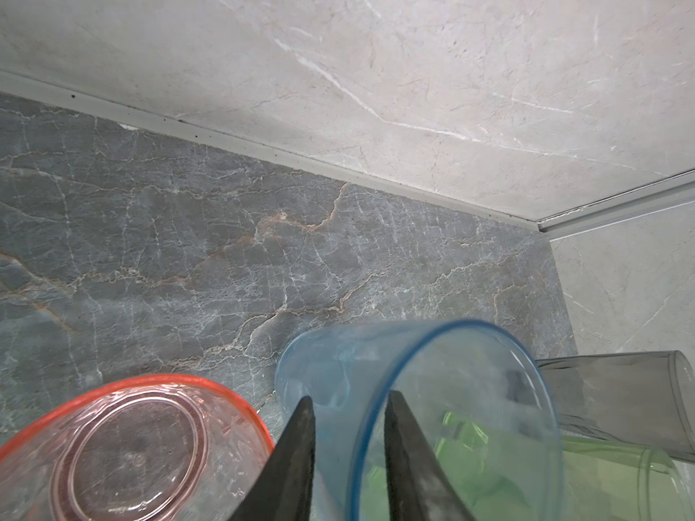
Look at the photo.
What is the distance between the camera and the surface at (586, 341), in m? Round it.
0.50 m or so.

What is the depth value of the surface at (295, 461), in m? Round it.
Close to 0.06 m.

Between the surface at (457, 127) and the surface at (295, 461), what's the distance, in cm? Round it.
I get 27 cm.

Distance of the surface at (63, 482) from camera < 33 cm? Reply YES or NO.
YES

